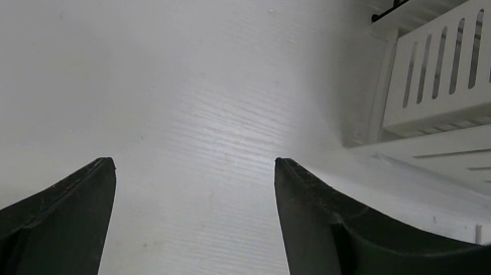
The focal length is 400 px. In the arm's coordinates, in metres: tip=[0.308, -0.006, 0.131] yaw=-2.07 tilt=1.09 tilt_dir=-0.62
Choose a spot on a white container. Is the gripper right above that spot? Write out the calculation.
White container: at (450, 117)
Spot straight below the gripper: (158, 181)
Gap right in the picture: about 0.154 m
Gap up in the picture: about 0.031 m
Picture right, in the arm's axes = (cos(yaw), sin(yaw)) = (cos(-2.07), sin(-2.07)) = (-0.479, -0.878)
Picture up, in the arm's axes = (-sin(yaw), cos(yaw)) = (0.878, -0.479)
Move = gap right * picture right + gap up * picture up = 0.154 * (-0.479, -0.878) + 0.031 * (0.878, -0.479) = (-0.047, -0.150) m
Goal = tip + move = (0.308, -0.006) + (-0.047, -0.150) = (0.261, -0.156) m
Distance to move = sqrt((-0.047)^2 + (-0.150)^2) = 0.157 m
Lined up (within 0.02 m)? 0.157 >= 0.02, so no
